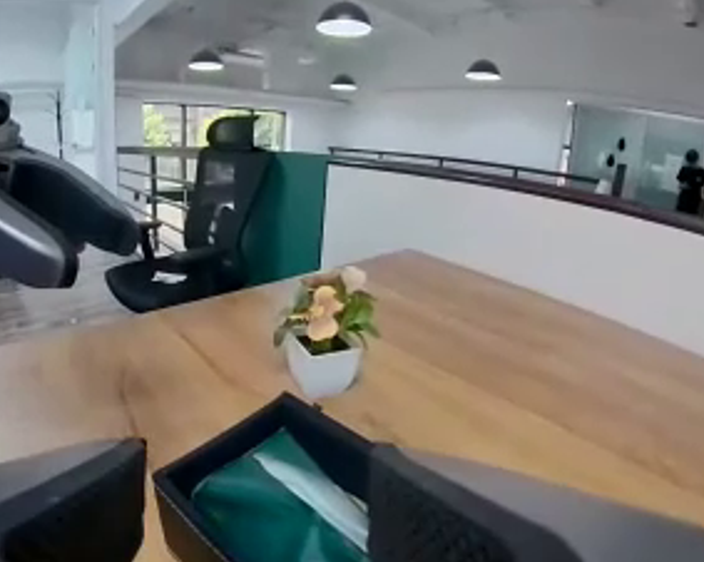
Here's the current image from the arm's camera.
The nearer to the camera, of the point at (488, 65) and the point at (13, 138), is the point at (13, 138).
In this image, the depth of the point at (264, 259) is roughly one hundred sixty-three centimetres.
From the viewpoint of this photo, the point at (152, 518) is twenty-five centimetres away.
